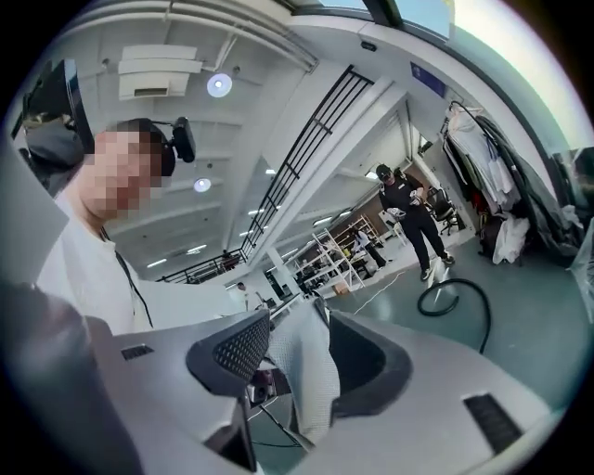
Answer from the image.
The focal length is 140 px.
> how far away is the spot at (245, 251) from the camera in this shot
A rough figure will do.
222 in
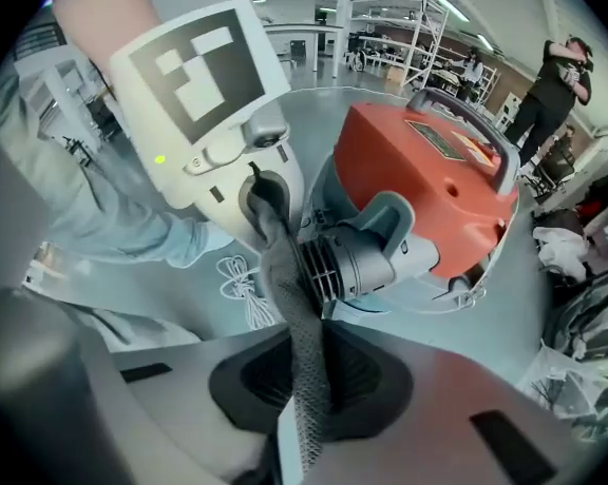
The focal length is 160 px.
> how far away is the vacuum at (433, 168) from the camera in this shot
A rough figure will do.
3 in
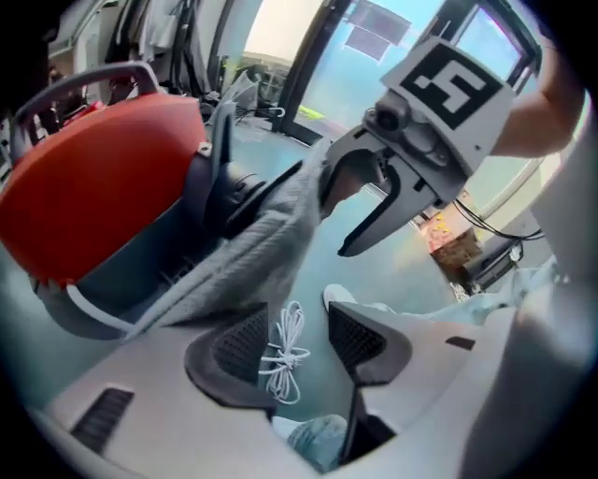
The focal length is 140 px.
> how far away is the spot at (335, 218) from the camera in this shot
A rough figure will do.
30 in
